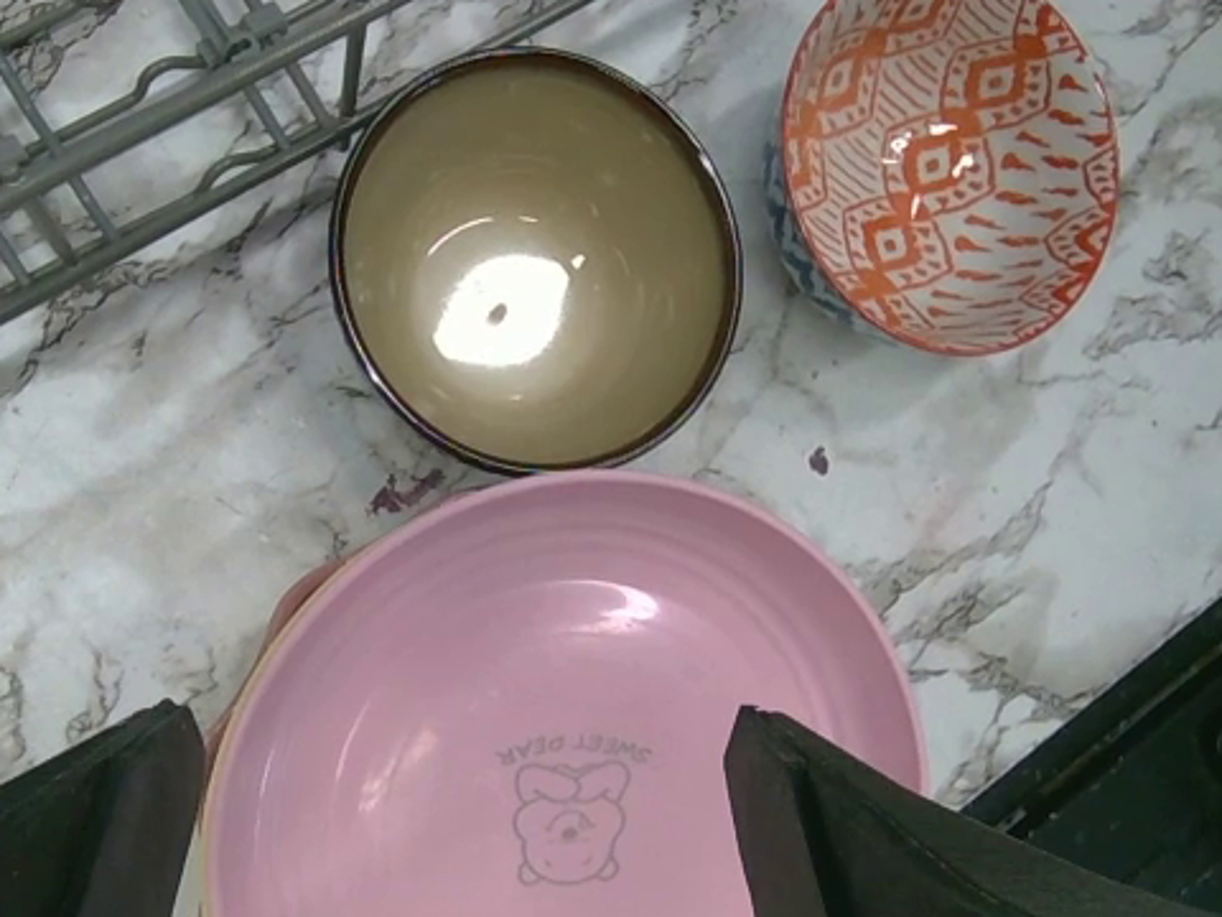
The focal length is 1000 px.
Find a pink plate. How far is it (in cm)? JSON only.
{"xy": [479, 915], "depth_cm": 28.0}
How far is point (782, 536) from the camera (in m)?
0.27
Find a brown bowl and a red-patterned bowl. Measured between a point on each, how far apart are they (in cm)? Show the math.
Brown bowl: at (535, 258), depth ≈ 31.1 cm
Red-patterned bowl: at (948, 126), depth ≈ 33.6 cm
Gap in the image plane ≈ 15.1 cm
Depth gap = 33.6 − 31.1 = 2.5 cm
Distance = √(gap in the image plane² + depth gap²) = √(15.1² + 2.5²) = 15.3 cm
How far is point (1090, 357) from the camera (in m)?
0.38
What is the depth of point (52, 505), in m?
0.29
